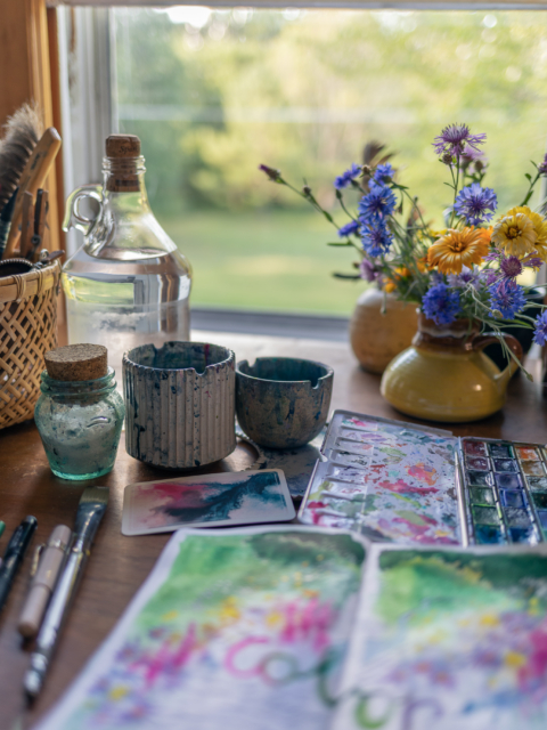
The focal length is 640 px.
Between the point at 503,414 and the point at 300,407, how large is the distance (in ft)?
1.03

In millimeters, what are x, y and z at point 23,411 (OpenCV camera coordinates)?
(-283, 52, 722)

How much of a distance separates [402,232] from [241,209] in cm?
213

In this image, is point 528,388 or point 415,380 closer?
point 415,380

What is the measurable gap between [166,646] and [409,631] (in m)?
0.15

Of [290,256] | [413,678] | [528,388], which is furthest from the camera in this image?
[290,256]

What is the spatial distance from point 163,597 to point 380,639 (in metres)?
0.15

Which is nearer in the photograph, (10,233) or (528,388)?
(10,233)

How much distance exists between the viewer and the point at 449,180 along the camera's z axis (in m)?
1.29

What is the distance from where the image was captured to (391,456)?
2.14ft

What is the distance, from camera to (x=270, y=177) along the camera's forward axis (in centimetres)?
77

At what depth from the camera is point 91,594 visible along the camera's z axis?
0.46 meters

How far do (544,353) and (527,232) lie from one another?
34cm

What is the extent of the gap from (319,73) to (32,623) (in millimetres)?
1556

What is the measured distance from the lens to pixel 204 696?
360 millimetres

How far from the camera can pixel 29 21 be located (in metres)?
1.04

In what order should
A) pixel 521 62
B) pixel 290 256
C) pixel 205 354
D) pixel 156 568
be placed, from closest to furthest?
pixel 156 568 < pixel 205 354 < pixel 521 62 < pixel 290 256

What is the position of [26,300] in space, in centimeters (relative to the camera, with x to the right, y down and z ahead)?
(-26, -7, 68)

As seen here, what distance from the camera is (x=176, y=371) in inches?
23.5

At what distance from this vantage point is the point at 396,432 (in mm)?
707

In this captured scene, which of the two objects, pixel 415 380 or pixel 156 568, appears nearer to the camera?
pixel 156 568

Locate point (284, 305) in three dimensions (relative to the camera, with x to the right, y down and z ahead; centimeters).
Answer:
(6, -35, 375)

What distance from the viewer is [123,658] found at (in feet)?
1.26
